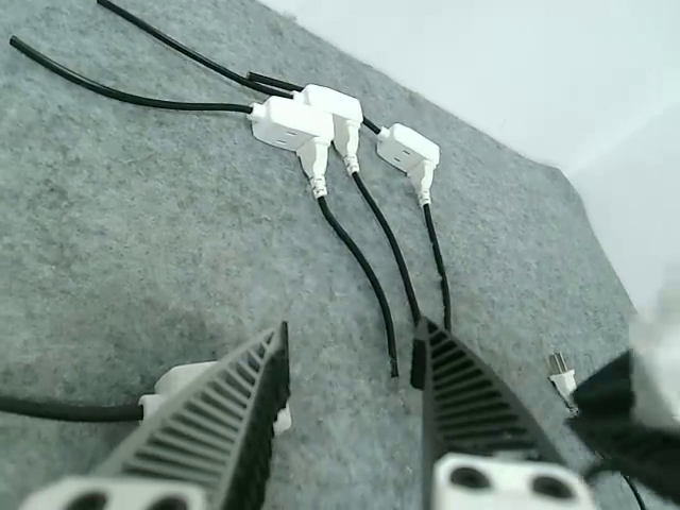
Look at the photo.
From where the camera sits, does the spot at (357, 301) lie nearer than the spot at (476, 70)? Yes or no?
yes
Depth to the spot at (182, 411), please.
approx. 8.9 centimetres
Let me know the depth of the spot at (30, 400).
approx. 16.4 centimetres
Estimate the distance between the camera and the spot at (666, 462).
approx. 11.5 centimetres
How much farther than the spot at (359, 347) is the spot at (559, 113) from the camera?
approx. 36.5 centimetres
